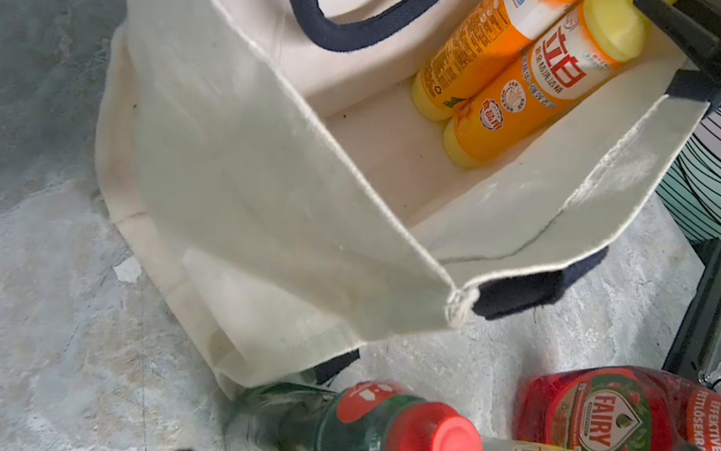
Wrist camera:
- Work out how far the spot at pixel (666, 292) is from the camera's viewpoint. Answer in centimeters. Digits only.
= 54.1
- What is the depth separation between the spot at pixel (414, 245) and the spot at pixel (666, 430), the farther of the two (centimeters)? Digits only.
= 16.1
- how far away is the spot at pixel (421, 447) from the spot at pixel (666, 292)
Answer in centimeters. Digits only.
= 52.9
